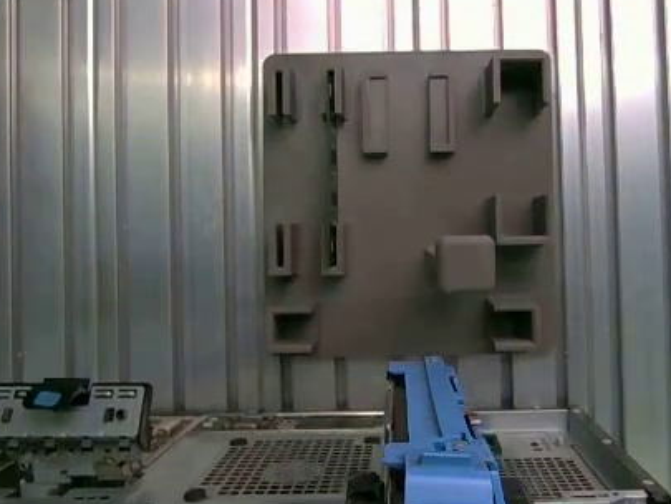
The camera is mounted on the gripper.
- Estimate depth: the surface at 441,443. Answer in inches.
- Roughly 6.5 inches.
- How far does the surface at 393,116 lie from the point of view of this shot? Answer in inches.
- It's roughly 18.1 inches from the lens.
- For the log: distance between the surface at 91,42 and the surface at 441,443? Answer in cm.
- About 43.9 centimeters, straight-line.
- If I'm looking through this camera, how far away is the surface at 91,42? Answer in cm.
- Estimated at 49.5 centimeters.
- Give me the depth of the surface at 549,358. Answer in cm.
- Roughly 46.1 centimeters from the viewpoint.
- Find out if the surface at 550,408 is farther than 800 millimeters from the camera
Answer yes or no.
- No
